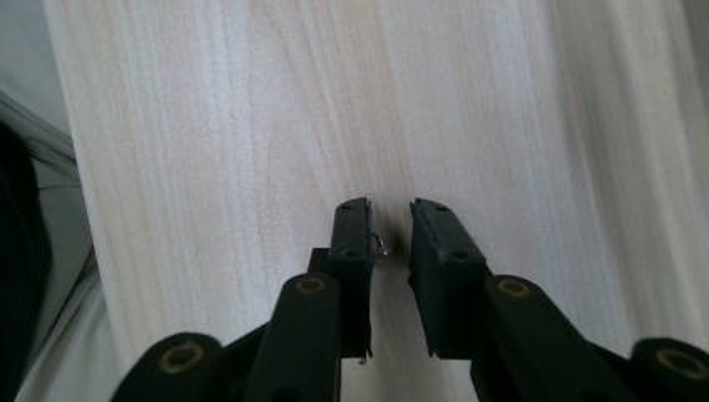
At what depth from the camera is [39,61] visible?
0.209 metres

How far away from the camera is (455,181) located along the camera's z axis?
11.1cm

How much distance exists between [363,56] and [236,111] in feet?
0.143

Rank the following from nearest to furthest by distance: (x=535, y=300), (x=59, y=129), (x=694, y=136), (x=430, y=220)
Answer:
(x=535, y=300)
(x=430, y=220)
(x=694, y=136)
(x=59, y=129)

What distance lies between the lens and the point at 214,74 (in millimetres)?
115

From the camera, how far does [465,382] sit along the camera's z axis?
111mm

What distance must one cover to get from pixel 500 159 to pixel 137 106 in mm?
116

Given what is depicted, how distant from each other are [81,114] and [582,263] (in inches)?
6.49

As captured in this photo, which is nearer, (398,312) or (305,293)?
(305,293)

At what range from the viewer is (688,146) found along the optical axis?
0.106m

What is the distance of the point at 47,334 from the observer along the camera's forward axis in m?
0.208

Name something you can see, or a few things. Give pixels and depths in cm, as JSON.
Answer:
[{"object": "tiny shiny pin", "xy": [382, 250], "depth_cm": 11.2}]

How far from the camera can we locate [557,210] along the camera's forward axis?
0.109 m

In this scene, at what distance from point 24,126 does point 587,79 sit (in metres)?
0.288

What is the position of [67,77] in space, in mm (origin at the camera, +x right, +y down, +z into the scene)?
(-93, -40, 118)

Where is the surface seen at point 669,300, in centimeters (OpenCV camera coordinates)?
(9.4, 3.0, 10.7)

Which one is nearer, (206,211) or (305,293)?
(305,293)

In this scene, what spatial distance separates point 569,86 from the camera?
108mm
